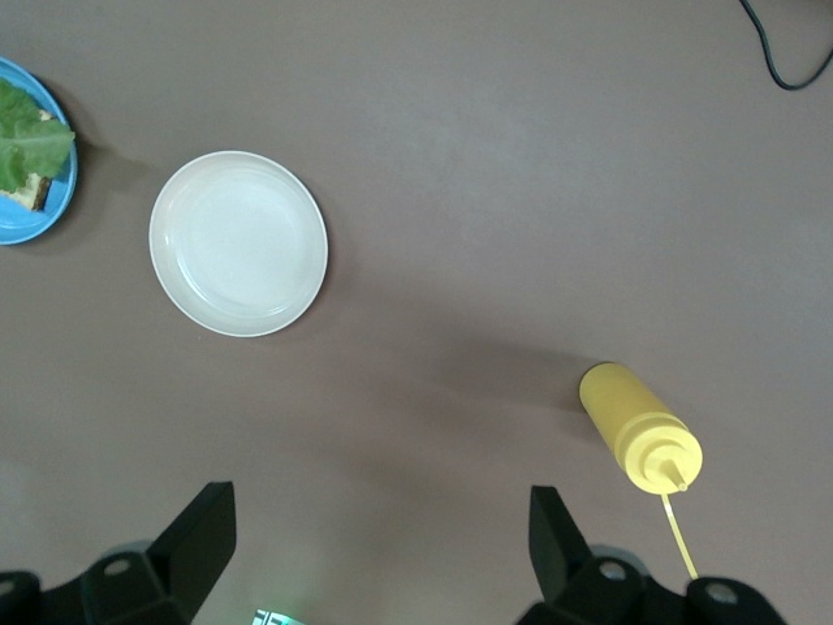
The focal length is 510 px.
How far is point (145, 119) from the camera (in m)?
0.547
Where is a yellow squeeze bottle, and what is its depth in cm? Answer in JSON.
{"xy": [637, 440], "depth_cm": 40.2}
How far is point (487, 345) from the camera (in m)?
0.565
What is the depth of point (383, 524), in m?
0.622
